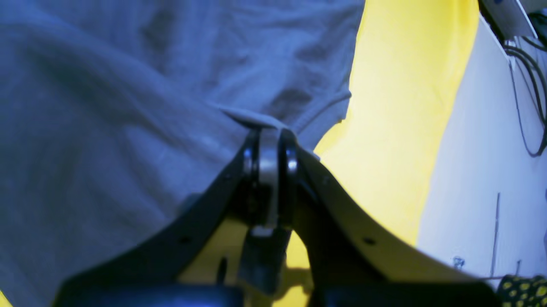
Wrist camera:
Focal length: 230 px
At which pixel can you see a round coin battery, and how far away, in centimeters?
not in the image
